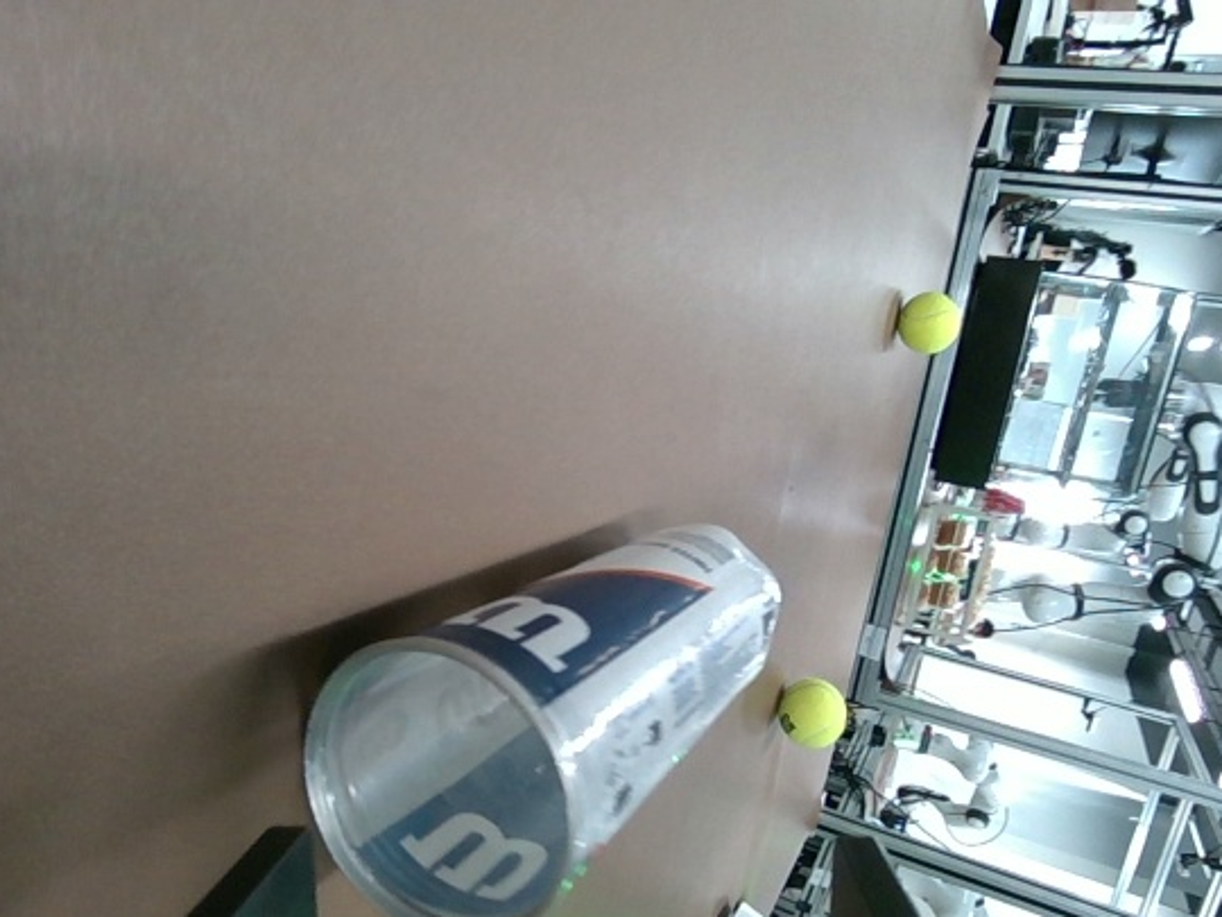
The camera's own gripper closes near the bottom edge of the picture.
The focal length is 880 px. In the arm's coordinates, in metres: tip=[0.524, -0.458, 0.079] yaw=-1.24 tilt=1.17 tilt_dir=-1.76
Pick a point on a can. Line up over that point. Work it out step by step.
Can: at (489, 746)
Where the gripper would land: (235, 746)
Error right in the picture ≈ 0.041 m
Error up in the picture ≈ -0.020 m
Picture right, in the arm's axes = (cos(yaw), sin(yaw)) = (cos(-1.24), sin(-1.24)) = (0.325, -0.946)
Picture up, in the arm's axes = (-sin(yaw), cos(yaw)) = (0.946, 0.325)
Move = error right × picture right + error up × picture up = 0.041 × (0.325, -0.946) + (-0.020) × (0.946, 0.325) = (-0.006, -0.045) m
New position = tip + move = (0.524, -0.458) + (-0.006, -0.045) = (0.518, -0.503) m
Distance to move = √((-0.006)² + (-0.045)²) = 0.045 m
Lined up already (within 0.02 m)? 0.045 ≥ 0.02, so no
